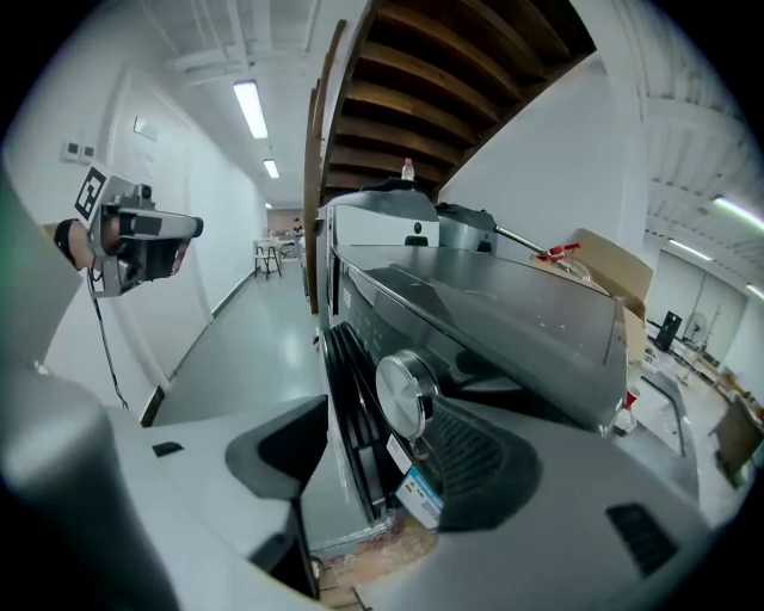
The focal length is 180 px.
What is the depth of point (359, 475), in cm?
20.0
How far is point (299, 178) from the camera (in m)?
3.298
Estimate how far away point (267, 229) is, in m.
3.612
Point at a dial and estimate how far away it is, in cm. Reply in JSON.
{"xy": [406, 393], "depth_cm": 10.8}
